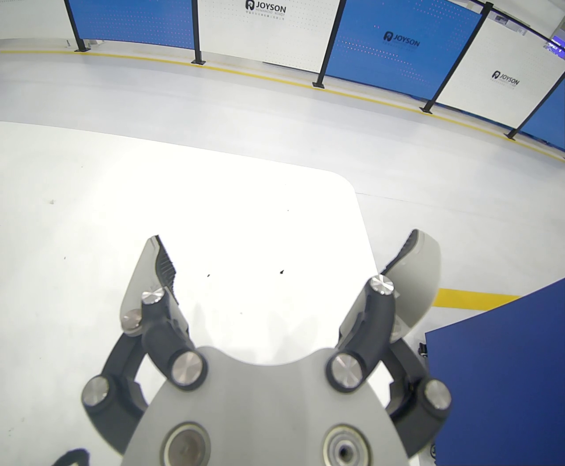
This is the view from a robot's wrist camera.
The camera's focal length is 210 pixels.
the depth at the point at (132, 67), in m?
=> I'd say 2.100 metres.
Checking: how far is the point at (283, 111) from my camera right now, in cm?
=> Maybe 189.9 centimetres.
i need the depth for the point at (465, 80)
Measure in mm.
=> 2194 millimetres from the camera.
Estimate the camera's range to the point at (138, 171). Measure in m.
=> About 0.353 metres from the camera.
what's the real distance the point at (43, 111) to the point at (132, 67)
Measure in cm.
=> Close to 105.9 centimetres.
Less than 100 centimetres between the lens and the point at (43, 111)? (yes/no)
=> no
